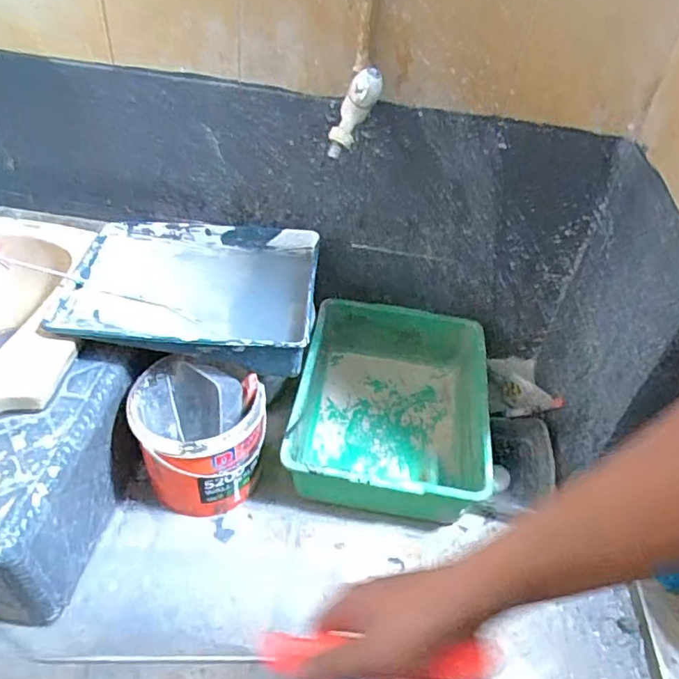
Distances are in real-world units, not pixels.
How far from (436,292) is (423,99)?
35.6 centimetres

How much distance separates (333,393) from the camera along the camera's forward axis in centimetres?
103.7

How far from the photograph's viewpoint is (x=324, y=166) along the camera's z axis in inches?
35.78

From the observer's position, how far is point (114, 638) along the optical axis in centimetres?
71.2

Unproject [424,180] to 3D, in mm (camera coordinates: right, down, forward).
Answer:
(140, -262, 911)

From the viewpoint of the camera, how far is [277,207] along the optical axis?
3.175ft

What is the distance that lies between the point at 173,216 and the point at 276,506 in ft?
1.793

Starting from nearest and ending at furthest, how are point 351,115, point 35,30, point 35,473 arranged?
point 35,473 → point 351,115 → point 35,30

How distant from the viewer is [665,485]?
0.319 m

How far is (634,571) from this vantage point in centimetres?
32.4

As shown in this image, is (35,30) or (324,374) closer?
(35,30)

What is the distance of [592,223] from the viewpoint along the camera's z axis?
0.916m

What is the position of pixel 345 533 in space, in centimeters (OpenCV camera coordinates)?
(1.0, 29.4, 84.4)

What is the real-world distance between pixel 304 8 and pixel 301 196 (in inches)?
11.84

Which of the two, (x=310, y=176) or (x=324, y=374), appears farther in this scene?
(x=324, y=374)

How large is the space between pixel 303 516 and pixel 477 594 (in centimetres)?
54.6

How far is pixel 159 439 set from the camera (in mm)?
721

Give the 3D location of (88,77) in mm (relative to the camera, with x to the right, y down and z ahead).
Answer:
(-396, -414, 870)

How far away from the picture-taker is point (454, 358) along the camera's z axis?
1.070 meters

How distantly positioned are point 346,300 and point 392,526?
1.362 feet

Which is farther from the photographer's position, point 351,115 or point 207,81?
point 207,81

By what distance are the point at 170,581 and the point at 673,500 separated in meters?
0.672

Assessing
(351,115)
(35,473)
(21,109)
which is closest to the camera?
(35,473)
